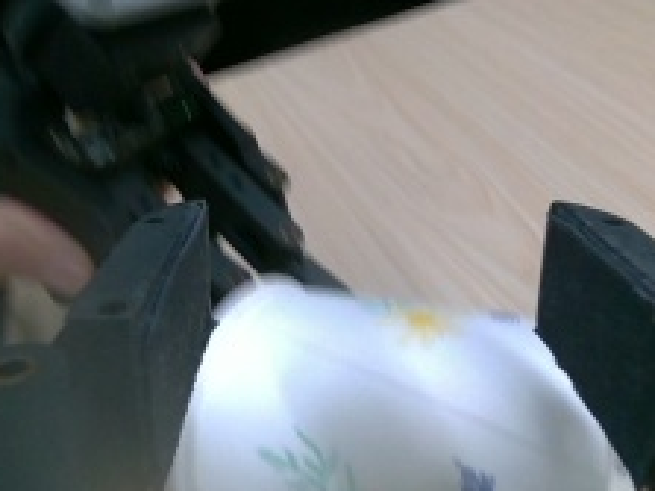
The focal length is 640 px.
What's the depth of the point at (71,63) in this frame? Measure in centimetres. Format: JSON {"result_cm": 16.1}
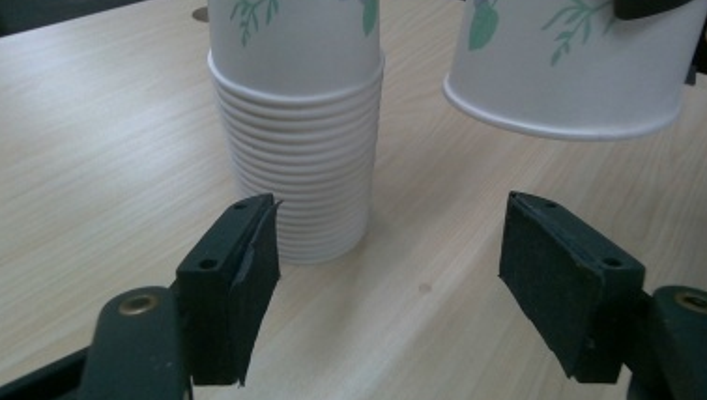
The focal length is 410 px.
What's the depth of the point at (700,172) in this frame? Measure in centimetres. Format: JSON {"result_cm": 29.0}
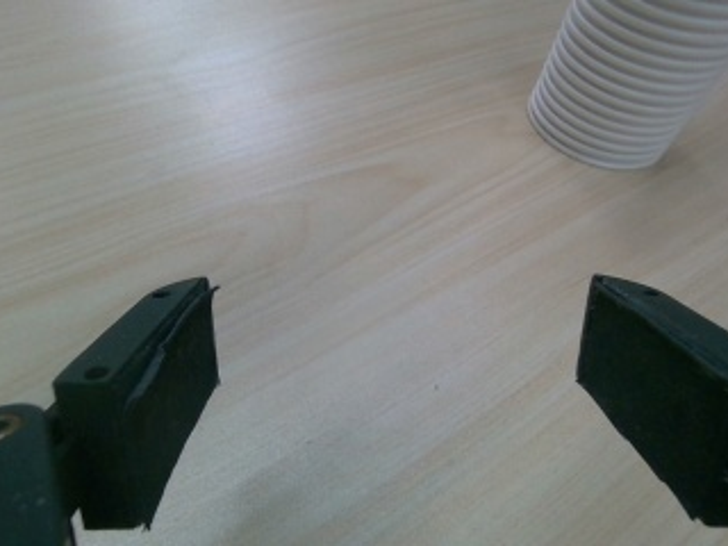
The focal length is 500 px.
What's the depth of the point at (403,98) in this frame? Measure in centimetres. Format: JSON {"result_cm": 26.1}
